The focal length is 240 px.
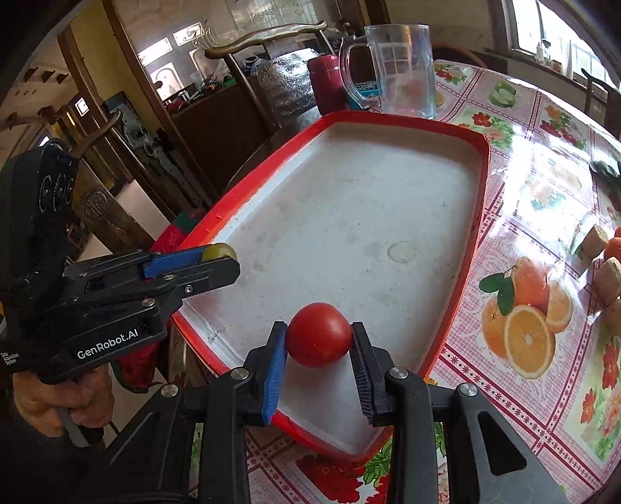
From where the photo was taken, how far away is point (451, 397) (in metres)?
0.07

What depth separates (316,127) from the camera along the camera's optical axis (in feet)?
0.87

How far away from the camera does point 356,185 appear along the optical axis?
21.2 centimetres

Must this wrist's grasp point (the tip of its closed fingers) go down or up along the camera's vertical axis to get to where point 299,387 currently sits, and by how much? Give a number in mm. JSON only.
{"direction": "down", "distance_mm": 34}

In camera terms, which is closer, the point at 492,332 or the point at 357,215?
the point at 492,332

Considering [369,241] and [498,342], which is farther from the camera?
[369,241]

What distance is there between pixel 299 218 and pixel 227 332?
0.11 meters

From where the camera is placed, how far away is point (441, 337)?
3.88 inches

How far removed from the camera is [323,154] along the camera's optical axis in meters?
0.26

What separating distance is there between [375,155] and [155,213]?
8.013 feet

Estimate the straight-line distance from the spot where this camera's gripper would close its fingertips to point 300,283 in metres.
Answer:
0.05

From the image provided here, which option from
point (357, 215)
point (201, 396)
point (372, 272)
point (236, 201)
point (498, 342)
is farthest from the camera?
point (236, 201)

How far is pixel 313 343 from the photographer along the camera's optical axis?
0.10 m

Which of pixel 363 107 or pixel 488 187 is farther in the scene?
pixel 363 107

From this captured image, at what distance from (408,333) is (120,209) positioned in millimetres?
761

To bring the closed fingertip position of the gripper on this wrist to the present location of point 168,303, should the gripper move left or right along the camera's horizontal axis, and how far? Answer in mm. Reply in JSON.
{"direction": "left", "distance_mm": 75}

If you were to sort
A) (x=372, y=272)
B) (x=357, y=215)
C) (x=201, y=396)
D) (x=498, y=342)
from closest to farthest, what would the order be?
(x=201, y=396), (x=498, y=342), (x=372, y=272), (x=357, y=215)

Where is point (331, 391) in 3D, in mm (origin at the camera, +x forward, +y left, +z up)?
(121, -8, -70)

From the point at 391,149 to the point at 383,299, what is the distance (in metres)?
0.18

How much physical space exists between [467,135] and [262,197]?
0.768 ft

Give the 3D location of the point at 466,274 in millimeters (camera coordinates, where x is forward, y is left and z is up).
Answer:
(110, -80, -4)

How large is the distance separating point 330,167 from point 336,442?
0.803 ft

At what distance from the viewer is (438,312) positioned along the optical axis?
130 millimetres

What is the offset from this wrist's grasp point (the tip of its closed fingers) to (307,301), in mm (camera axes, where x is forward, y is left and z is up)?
(29, 7, 13)

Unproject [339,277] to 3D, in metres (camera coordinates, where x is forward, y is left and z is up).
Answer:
(0.163, -0.016, -0.007)

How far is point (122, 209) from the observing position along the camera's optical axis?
513mm

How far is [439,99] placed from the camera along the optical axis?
0.27 m
